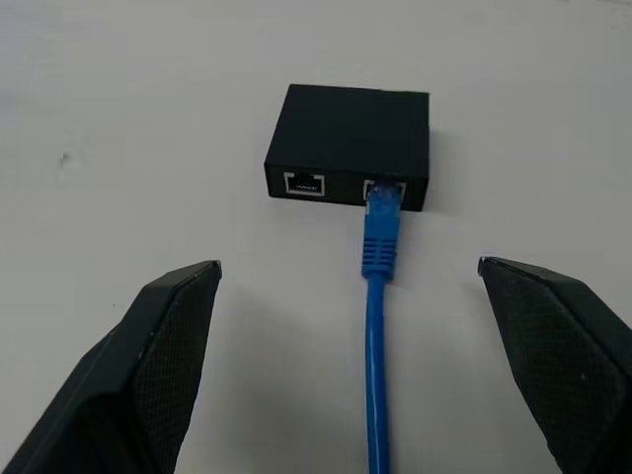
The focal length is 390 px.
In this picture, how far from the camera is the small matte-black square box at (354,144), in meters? 0.134 m.
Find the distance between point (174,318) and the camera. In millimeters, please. 69 mm.
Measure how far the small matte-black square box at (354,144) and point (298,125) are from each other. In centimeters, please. 2.2 cm.
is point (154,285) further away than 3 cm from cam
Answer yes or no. Yes.
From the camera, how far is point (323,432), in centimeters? 10.3 cm.
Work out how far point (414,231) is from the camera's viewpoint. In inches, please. 5.4 in.
